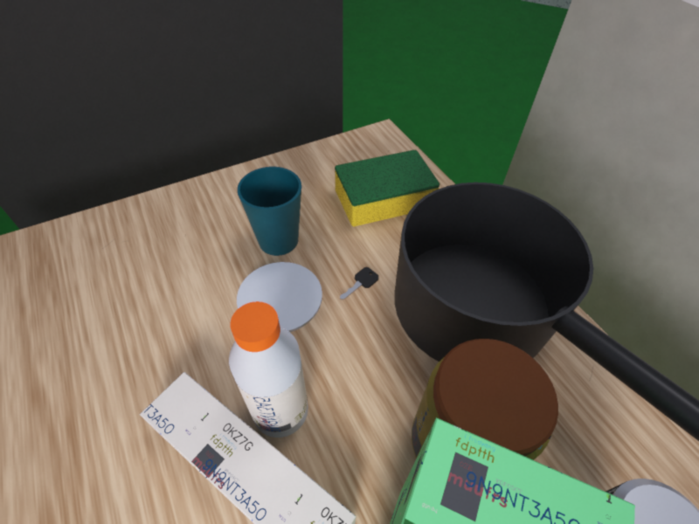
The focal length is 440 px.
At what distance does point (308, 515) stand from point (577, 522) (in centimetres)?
18.6

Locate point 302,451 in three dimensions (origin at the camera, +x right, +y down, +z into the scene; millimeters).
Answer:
(-40, 162, 371)

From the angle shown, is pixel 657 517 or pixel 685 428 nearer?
pixel 657 517

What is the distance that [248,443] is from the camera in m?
0.339

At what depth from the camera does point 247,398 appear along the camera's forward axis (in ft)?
1.048

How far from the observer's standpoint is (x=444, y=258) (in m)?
0.503

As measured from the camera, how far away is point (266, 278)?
0.481m

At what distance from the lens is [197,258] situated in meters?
0.502

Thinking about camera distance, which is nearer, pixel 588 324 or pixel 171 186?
pixel 588 324

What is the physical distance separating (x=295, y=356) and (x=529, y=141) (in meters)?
0.781

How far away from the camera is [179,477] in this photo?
14.06 inches

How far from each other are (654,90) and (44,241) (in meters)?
0.855

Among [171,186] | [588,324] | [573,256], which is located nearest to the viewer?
[588,324]

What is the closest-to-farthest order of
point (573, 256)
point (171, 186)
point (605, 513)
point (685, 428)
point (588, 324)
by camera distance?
point (605, 513) < point (685, 428) < point (588, 324) < point (573, 256) < point (171, 186)

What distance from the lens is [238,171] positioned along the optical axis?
1.969 feet

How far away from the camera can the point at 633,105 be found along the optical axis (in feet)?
2.232

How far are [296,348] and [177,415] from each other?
0.413 ft

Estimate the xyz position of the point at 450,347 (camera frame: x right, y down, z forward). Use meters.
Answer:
(0.091, 0.077, 0.394)

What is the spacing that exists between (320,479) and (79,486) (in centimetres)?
19.4

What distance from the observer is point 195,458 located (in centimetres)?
33.2

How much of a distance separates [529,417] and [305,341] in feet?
0.739

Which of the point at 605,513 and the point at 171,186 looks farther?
the point at 171,186

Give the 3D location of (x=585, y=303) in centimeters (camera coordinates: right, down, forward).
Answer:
(49.7, 8.7, 91.6)
